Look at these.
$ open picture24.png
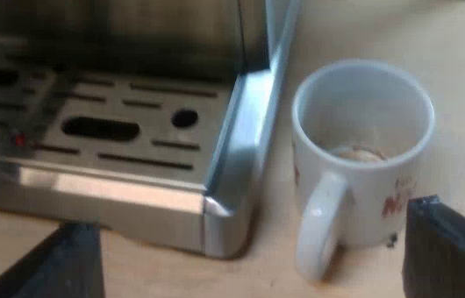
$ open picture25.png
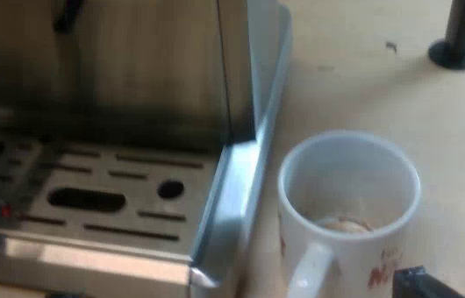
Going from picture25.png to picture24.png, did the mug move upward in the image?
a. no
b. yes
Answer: b
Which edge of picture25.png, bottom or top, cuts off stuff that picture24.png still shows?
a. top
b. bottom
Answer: b
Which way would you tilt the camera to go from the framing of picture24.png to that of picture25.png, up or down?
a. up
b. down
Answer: a
